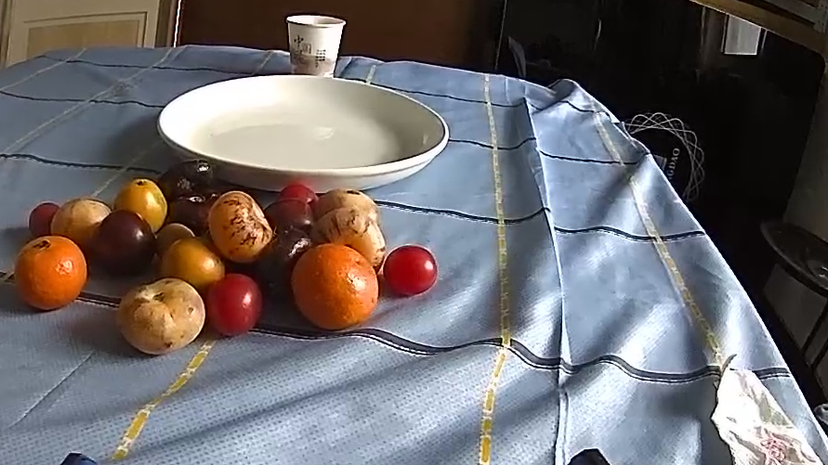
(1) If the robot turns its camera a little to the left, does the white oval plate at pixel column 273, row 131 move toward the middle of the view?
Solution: Yes
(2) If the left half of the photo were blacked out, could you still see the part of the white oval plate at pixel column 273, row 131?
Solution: No
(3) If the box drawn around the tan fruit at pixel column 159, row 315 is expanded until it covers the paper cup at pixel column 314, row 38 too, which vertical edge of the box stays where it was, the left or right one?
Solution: Left
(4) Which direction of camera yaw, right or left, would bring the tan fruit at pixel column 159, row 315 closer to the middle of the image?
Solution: Left
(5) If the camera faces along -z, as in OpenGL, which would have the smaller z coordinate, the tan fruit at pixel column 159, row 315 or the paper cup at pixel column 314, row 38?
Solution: The paper cup
